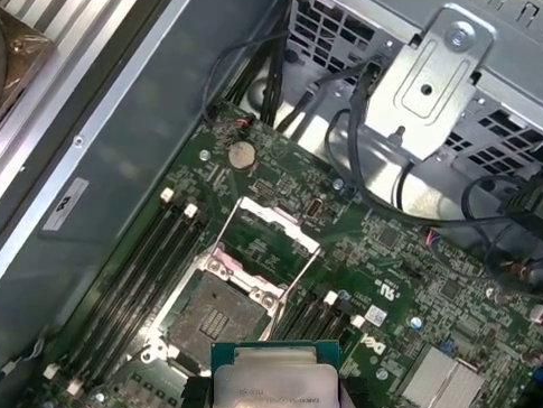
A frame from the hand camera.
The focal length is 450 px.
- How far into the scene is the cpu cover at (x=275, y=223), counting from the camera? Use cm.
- Looks like 32.6 cm.
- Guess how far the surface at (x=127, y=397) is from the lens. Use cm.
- Somewhere near 30.7 cm.
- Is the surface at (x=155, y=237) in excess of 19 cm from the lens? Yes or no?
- yes
